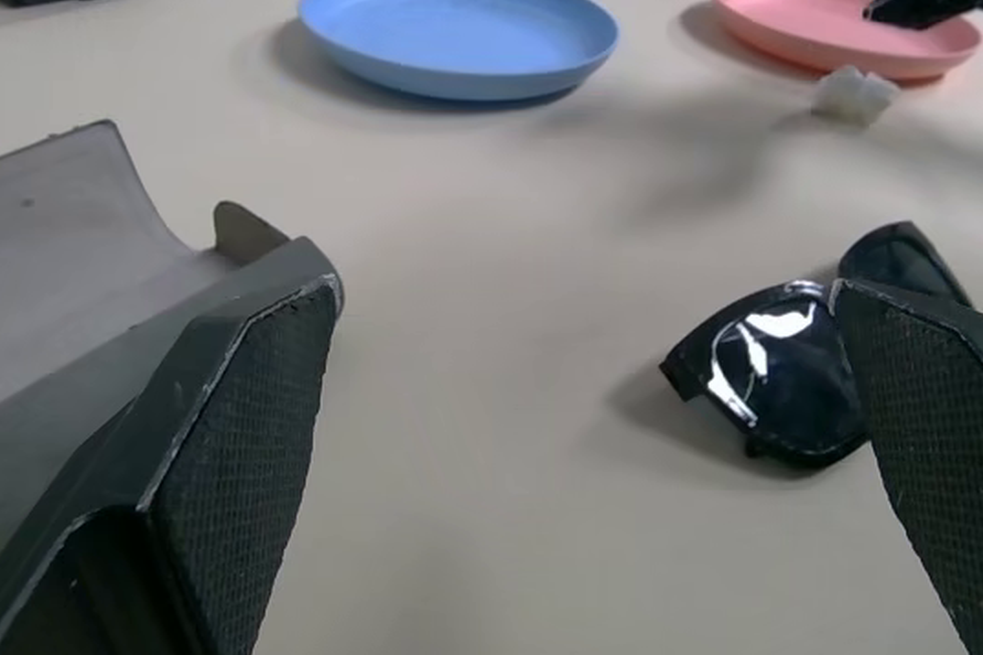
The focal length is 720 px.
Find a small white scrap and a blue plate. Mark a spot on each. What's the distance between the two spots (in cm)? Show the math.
Small white scrap: at (853, 97), depth ≈ 40.2 cm
Blue plate: at (421, 30), depth ≈ 45.3 cm
Gap in the image plane ≈ 25.4 cm
Depth gap = 45.3 − 40.2 = 5.1 cm
Straight-line distance = √(gap in the image plane² + depth gap²) = √(25.4² + 5.1²) = 25.9 cm
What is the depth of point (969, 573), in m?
0.072
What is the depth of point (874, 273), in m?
0.246
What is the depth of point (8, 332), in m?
0.215
